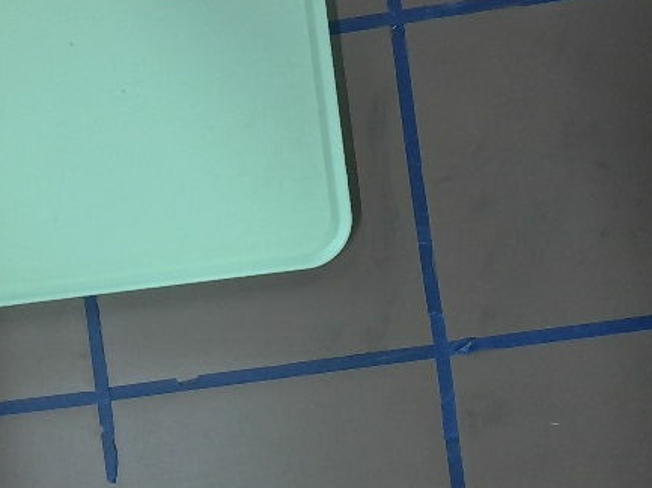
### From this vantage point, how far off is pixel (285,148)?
502 mm

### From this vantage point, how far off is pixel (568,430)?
486 mm

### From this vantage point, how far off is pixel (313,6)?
503 mm

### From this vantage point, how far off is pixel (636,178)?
488 mm

